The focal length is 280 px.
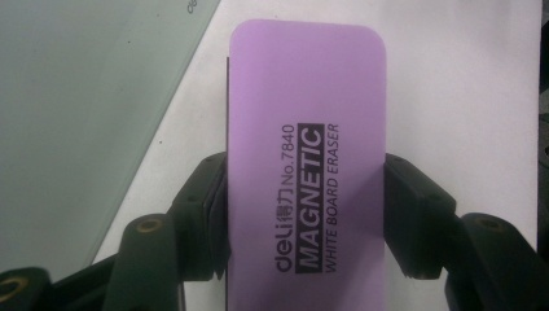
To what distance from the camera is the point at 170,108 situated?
0.13 meters

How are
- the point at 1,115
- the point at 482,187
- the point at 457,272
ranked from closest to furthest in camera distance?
the point at 457,272, the point at 1,115, the point at 482,187

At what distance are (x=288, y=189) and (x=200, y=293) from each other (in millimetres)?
63

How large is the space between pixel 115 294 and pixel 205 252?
2.5cm

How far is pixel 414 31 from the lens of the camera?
6.27 inches

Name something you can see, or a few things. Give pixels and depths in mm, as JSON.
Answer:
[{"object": "purple magnetic whiteboard eraser", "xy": [304, 149], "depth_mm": 84}]

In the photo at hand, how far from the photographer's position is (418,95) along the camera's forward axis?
149 millimetres

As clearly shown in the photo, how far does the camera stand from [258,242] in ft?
0.27

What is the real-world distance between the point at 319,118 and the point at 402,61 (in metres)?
0.10

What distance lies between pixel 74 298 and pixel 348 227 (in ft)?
0.23

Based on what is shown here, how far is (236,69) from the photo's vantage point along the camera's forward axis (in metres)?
0.08

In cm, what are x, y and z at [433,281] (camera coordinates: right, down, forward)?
(7.3, 5.8, 12.8)

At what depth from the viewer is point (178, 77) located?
0.14m

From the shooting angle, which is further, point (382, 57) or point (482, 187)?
point (482, 187)

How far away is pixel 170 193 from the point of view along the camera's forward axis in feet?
0.41

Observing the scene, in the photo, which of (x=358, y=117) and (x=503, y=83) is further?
(x=503, y=83)

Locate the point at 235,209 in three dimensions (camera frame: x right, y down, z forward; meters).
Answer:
(-0.012, 0.016, 0.082)

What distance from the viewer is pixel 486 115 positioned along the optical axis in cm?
15.0
